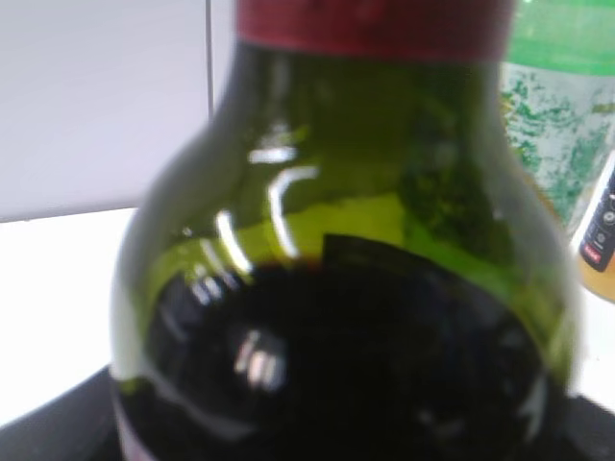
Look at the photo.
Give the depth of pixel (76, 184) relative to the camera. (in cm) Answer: I'd estimate 32.9 centimetres.
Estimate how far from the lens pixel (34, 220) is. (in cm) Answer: Depth: 30.9 centimetres.
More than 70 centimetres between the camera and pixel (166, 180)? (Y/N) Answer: N.
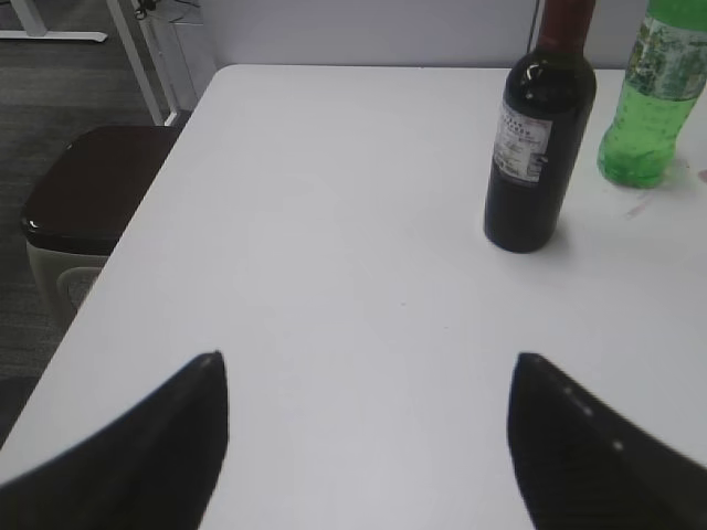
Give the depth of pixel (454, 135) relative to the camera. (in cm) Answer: I'd estimate 57.6 centimetres.
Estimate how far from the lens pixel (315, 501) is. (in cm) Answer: Depth: 32.5 centimetres.
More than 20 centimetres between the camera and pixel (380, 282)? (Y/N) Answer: Y.
